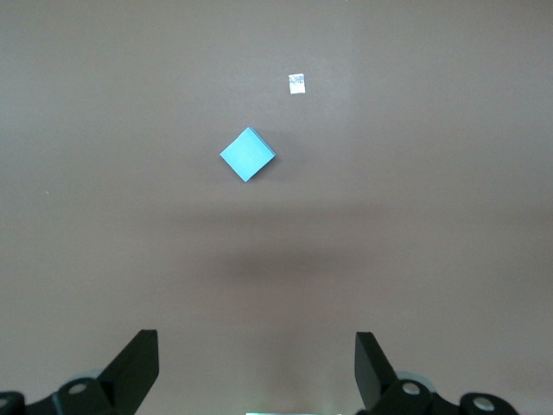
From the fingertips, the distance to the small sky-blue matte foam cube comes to 386 mm.
